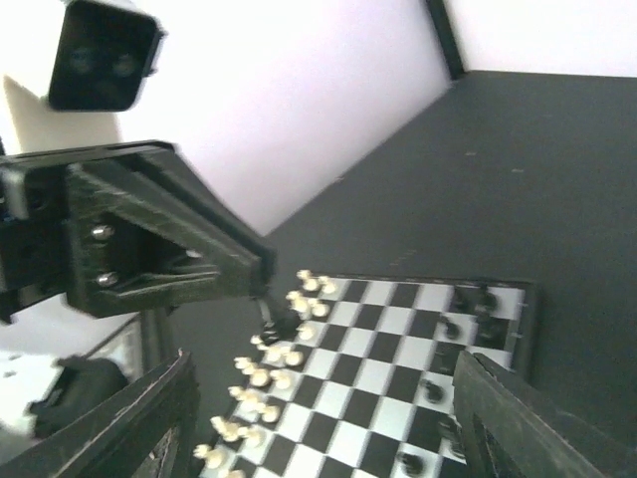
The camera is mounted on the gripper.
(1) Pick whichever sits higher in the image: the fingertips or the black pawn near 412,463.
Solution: The fingertips
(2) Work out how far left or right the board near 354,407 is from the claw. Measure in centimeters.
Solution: 3.1 centimeters right
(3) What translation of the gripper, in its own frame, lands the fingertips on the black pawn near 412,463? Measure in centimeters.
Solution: 6.9 centimeters right, 20.8 centimeters down and 11.9 centimeters forward
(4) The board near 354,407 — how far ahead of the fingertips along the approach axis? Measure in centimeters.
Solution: About 18.1 centimeters
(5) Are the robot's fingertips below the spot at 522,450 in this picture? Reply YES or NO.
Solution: NO
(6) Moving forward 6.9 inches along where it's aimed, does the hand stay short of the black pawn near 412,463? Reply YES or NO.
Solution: NO
